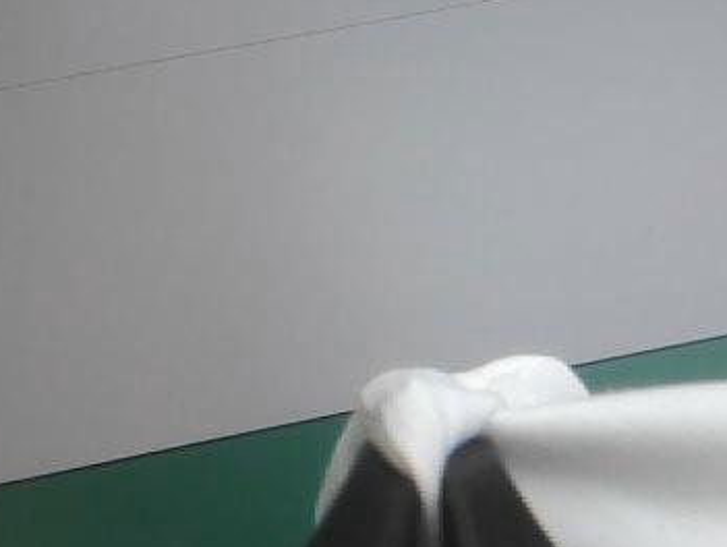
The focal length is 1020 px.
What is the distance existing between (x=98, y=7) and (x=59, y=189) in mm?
182

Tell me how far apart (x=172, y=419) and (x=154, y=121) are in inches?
11.10

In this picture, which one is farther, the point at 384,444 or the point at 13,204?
the point at 13,204

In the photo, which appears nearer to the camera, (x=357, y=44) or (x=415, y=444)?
(x=415, y=444)

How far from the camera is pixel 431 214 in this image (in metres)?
0.698

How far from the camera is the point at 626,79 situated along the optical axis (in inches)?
30.09

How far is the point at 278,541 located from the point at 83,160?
361 millimetres

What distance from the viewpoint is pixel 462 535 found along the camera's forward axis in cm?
9.3

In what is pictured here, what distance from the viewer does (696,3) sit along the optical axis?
813 millimetres

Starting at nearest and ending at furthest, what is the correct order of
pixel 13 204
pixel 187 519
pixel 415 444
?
pixel 415 444
pixel 187 519
pixel 13 204

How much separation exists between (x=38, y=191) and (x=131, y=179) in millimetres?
67

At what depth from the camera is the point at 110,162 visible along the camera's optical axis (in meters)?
0.775

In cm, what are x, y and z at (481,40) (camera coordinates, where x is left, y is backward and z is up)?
(-9.5, -81.7, 18.8)

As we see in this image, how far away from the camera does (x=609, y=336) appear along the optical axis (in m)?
0.608

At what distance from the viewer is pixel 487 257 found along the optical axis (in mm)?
663

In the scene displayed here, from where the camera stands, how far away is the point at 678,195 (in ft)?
2.224

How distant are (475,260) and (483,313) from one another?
0.151 feet

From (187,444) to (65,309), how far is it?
14.4 cm

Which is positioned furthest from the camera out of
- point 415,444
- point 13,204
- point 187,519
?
point 13,204

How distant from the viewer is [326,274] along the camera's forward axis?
67.2 cm

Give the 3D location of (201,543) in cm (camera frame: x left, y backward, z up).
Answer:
(8.5, -55.7, -14.3)

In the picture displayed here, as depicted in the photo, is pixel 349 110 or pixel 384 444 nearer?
pixel 384 444

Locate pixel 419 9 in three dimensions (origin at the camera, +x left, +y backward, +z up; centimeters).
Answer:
(-4.5, -82.2, 21.4)
